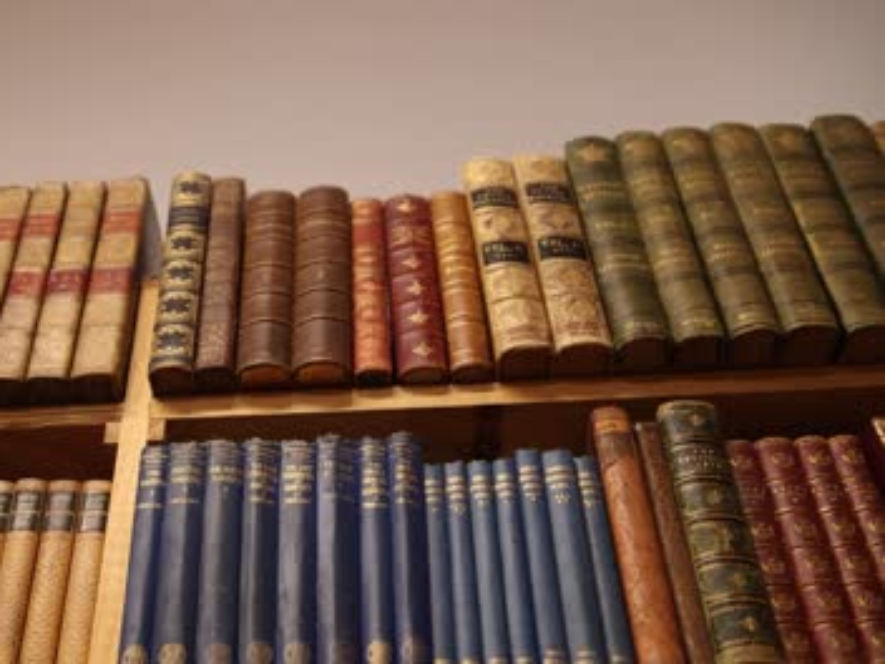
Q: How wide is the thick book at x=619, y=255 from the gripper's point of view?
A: around 0.04 m
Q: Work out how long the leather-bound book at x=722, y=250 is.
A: around 0.21 m
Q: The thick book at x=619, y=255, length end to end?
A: around 0.21 m
